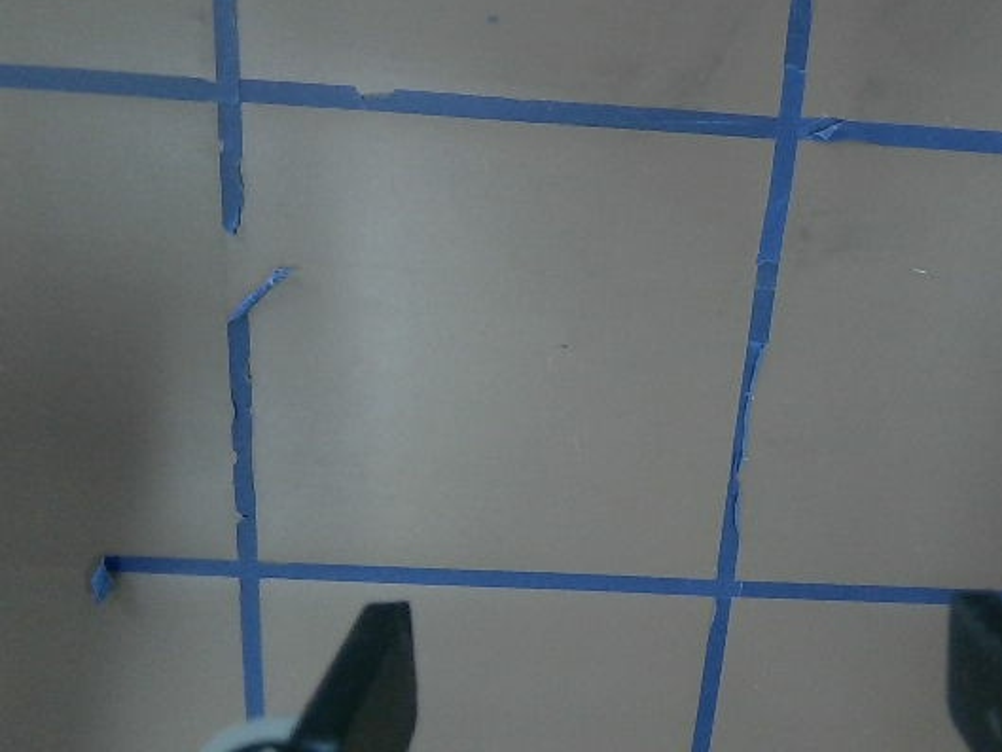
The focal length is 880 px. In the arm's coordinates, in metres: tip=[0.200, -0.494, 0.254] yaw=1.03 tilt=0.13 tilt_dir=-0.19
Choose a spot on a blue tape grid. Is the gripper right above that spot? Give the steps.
Blue tape grid: at (760, 336)
Where the gripper would land: (612, 299)
Offset right in the image ≈ 0.071 m
Offset up in the image ≈ -0.021 m
Image right, in the arm's axes = (cos(yaw), sin(yaw)) = (cos(1.03), sin(1.03)) = (0.515, 0.857)
Image up, in the arm's axes = (-sin(yaw), cos(yaw)) = (-0.857, 0.515)
Move = offset right × image right + offset up × image up = 0.071 × (0.515, 0.857) + (-0.021) × (-0.857, 0.515) = (0.055, 0.050) m
New position = tip + move = (0.200, -0.494) + (0.055, 0.050) = (0.255, -0.444) m
Length of the move = √(0.055² + 0.050²) = 0.074 m
Lined up (within 0.02 m)? 0.074 ≥ 0.02, so no
